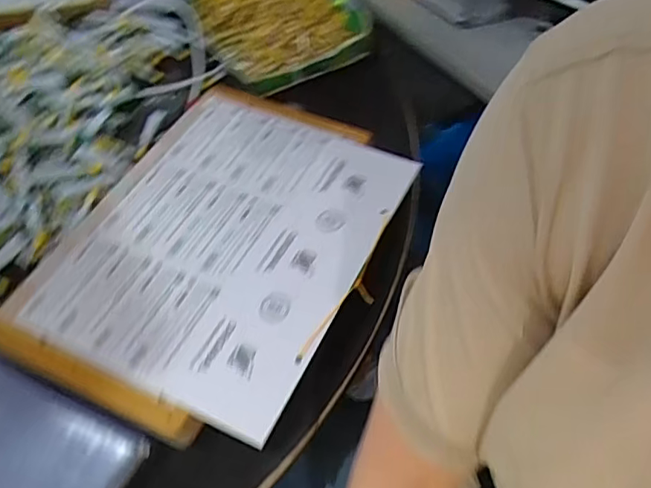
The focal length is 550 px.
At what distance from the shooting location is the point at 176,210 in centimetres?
57.8

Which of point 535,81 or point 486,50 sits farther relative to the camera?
point 486,50

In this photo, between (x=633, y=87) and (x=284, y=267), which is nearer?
(x=633, y=87)

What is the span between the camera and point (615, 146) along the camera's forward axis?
0.555ft

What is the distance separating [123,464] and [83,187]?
11.67 inches

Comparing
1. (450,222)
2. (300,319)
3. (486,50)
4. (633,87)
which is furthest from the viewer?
(486,50)

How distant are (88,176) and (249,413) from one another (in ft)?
1.109

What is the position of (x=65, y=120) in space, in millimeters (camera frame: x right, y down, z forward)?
(-299, -142, 663)

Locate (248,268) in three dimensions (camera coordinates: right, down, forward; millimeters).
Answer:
(-72, 23, 530)

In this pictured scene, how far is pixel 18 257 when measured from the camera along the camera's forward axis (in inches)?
22.89

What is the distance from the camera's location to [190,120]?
0.649 metres

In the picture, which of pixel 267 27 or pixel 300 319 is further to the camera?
pixel 267 27

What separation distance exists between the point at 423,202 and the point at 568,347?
0.384 m

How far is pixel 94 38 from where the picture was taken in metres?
0.773

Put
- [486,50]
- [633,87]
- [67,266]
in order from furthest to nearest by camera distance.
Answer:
[486,50], [67,266], [633,87]

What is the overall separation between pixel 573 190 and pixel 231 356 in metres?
0.359

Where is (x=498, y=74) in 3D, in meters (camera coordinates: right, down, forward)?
(0.240, -0.236, 0.749)

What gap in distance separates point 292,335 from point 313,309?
31 mm

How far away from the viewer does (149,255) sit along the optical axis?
0.553 m

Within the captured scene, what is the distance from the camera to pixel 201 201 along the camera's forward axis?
0.582 m

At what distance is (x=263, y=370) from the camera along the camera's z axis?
18.63 inches

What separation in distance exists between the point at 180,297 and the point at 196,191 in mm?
124

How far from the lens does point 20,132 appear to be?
24.98 inches
